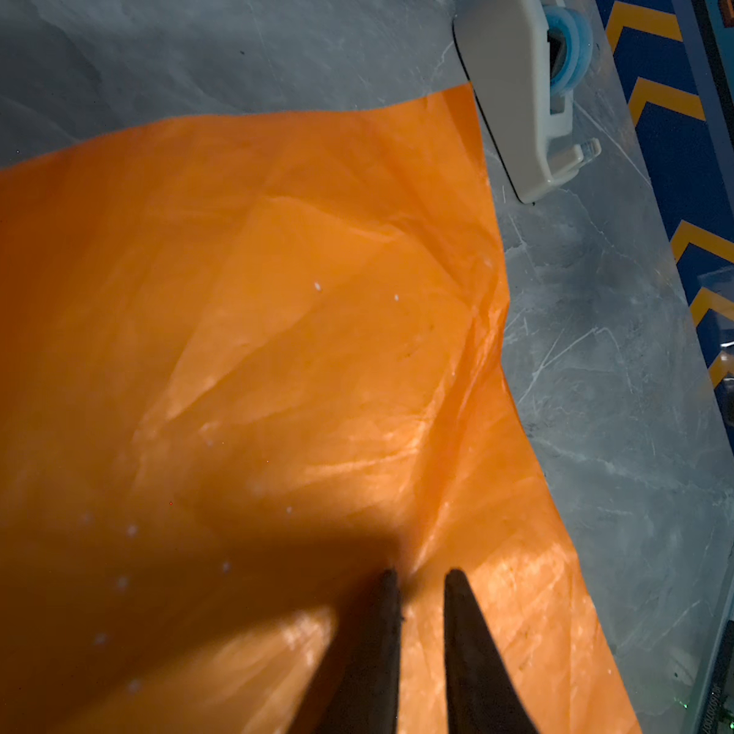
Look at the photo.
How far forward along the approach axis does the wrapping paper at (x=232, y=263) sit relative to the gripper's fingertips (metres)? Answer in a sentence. Ignoring sideways offset, the wrapping paper at (x=232, y=263) is ahead of the fingertips along the approach axis by 0.011 metres.
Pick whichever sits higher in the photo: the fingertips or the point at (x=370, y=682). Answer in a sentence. The fingertips are higher in the photo.
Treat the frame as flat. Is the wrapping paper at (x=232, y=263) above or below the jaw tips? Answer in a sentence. In the frame, the wrapping paper at (x=232, y=263) is above the jaw tips.
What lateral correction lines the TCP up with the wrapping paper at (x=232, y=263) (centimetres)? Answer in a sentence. The sideways correction needed to align the end effector with the wrapping paper at (x=232, y=263) is 3.5 centimetres left.
